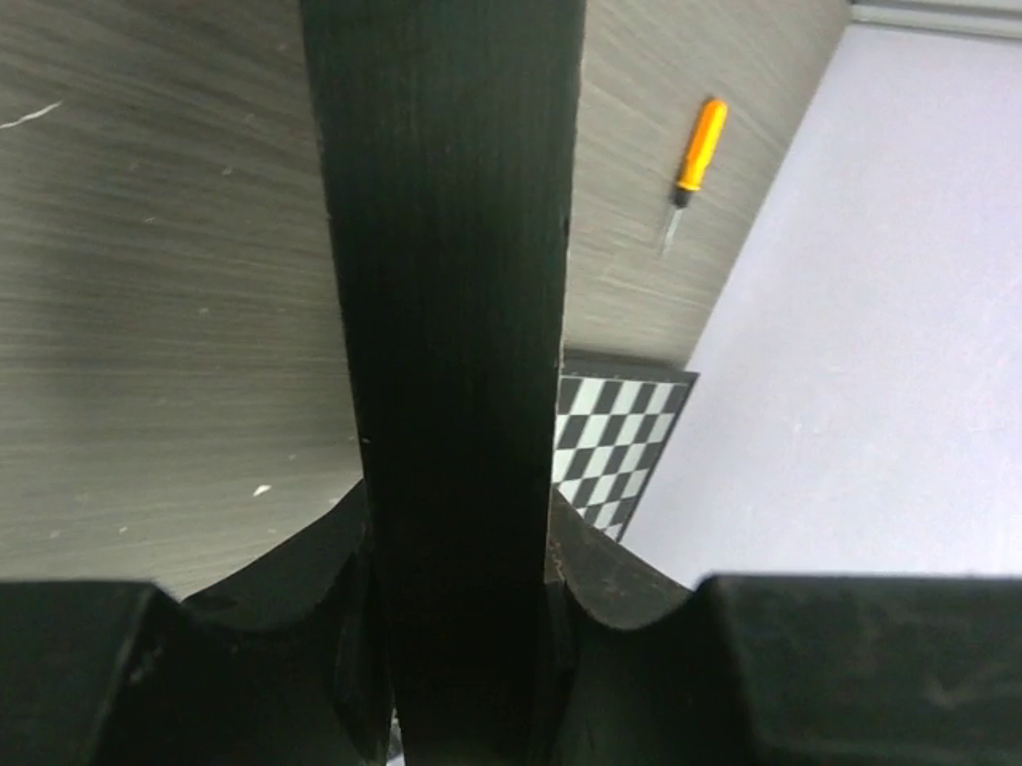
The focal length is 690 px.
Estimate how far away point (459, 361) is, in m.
0.071
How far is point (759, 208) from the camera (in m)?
0.739
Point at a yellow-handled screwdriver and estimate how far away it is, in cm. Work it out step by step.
Location: (716, 110)
Edges: (661, 258), (719, 100)
Size in pixels = sqrt((719 - 661)**2 + (258 - 100)**2) = 168 px
True size ~ 14.0 cm
Distance = focal length * true size / size in pixels = 690 * 14.0 / 168 = 57.5 cm
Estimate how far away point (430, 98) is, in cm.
5.8
